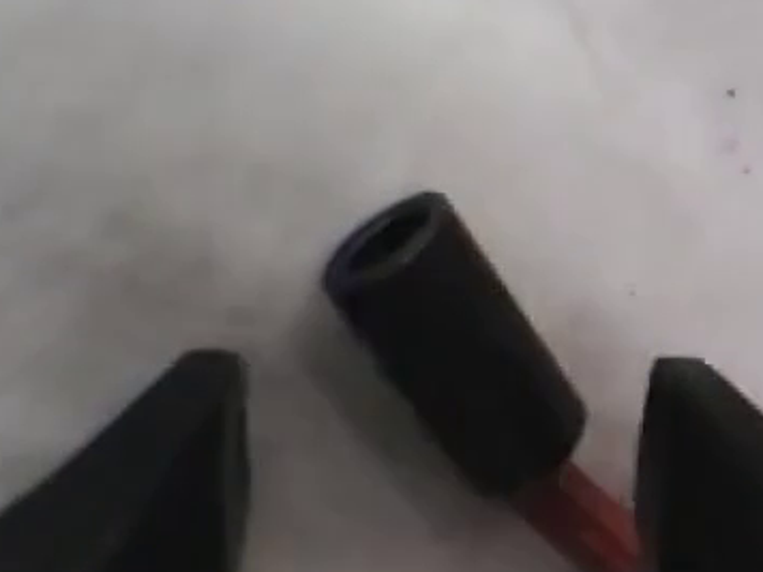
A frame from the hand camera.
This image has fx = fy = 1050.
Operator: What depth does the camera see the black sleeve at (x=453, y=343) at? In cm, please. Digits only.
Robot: 11.8
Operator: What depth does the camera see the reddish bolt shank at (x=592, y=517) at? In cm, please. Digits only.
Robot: 14.0
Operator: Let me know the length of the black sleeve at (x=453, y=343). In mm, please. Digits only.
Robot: 36
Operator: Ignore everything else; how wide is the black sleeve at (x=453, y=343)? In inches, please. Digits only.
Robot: 0.7
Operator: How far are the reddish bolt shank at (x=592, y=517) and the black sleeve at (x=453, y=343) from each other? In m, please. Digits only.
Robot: 0.040
